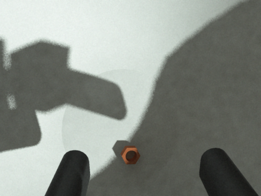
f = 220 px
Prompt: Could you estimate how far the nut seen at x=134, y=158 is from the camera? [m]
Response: About 0.131 meters

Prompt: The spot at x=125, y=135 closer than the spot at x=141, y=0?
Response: No

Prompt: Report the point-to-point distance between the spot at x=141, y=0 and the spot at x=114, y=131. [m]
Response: About 0.073 meters

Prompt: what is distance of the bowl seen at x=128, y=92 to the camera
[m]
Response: About 0.132 meters

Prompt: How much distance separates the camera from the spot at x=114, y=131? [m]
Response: About 0.131 meters

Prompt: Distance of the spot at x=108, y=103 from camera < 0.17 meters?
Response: Yes

